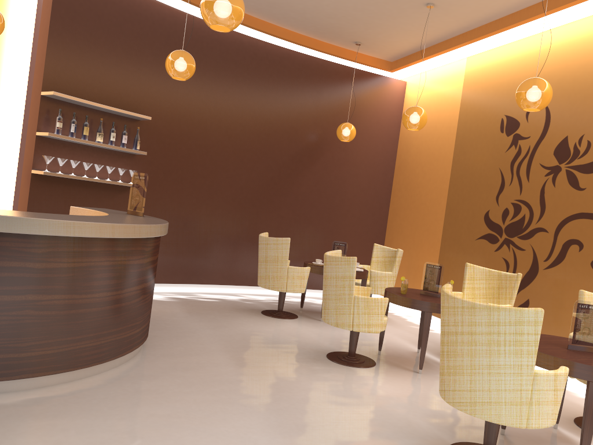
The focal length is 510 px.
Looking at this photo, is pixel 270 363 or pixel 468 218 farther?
pixel 468 218

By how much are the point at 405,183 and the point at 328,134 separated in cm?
151

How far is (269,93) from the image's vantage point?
7803 mm

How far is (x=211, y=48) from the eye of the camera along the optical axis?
23.7ft

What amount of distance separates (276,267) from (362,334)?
1.29m

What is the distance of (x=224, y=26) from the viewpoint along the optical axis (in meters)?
3.59

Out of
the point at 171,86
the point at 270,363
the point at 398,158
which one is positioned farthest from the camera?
the point at 398,158

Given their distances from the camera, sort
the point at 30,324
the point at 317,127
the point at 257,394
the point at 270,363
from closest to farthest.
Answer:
1. the point at 30,324
2. the point at 257,394
3. the point at 270,363
4. the point at 317,127

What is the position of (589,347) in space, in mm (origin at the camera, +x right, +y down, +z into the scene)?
(1960, 838, 3431)

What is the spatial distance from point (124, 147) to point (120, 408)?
3.96 m

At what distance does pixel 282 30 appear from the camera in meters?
7.59

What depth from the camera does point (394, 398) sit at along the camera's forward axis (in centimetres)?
401

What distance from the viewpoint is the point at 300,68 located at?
8020 mm

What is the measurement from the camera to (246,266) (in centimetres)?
787

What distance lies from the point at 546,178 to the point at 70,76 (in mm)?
5594

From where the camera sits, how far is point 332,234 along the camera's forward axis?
27.9 feet

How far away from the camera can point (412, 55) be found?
7.97m

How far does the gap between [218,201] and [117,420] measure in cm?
475

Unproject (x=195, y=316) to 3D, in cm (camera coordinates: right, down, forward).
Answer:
(-116, 107, 589)

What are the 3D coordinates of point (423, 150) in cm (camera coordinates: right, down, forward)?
(201, -114, 816)

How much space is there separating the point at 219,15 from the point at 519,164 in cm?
440

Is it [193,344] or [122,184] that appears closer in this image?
[193,344]

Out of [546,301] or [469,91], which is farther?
[469,91]
